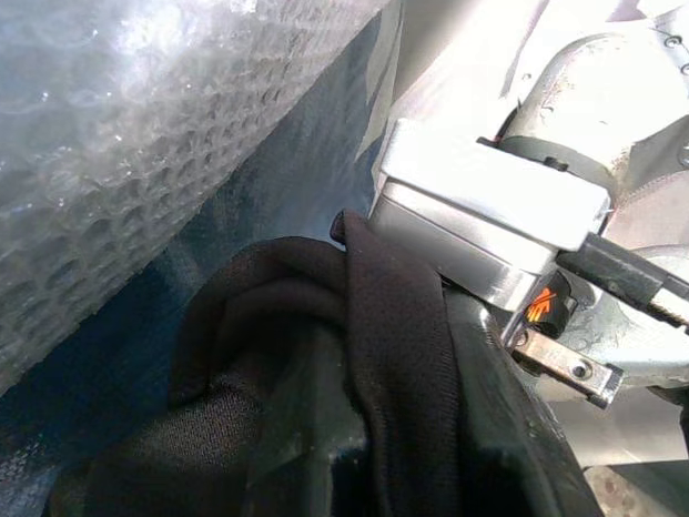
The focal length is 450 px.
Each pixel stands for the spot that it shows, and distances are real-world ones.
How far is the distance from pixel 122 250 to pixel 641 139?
0.513 ft

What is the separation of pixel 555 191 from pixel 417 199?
0.025m

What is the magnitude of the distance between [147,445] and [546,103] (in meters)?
0.156

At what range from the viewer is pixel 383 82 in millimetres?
406

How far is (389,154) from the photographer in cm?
9.5

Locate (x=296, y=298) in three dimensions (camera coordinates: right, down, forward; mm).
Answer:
(-8, 7, 81)

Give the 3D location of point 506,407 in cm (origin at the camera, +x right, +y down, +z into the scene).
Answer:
(2.1, 1.9, 5.8)

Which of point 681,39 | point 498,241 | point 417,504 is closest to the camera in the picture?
point 417,504

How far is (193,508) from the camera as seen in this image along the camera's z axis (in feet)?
0.282

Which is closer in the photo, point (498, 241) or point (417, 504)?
point (417, 504)

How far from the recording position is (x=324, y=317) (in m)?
0.076

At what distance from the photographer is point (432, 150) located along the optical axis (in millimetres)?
90

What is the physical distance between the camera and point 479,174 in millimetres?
86

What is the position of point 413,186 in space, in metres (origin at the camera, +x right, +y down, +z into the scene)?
(0.014, -0.014, 0.091)

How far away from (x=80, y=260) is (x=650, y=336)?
0.754ft

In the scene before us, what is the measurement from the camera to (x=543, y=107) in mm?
155

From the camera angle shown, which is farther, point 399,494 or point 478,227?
point 478,227

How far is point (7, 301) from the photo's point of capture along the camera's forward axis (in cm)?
8.0

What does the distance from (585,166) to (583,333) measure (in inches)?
4.34

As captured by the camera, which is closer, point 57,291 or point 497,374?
point 497,374

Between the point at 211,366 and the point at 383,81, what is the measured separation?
0.361m

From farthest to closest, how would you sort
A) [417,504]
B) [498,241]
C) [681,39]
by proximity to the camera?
[681,39], [498,241], [417,504]

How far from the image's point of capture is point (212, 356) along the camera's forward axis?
0.321 feet
